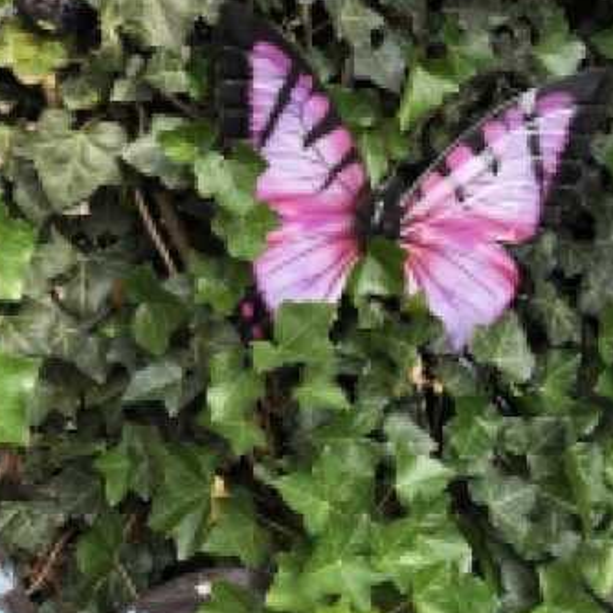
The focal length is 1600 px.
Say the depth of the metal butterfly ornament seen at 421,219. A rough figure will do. 133 centimeters from the camera.
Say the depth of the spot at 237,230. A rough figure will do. 127 centimeters from the camera.
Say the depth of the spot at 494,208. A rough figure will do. 134 centimeters from the camera.
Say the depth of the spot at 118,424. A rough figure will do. 135 centimeters from the camera.
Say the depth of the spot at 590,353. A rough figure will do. 145 centimeters from the camera.
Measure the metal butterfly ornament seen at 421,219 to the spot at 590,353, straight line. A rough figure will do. I'd say 24 centimeters.
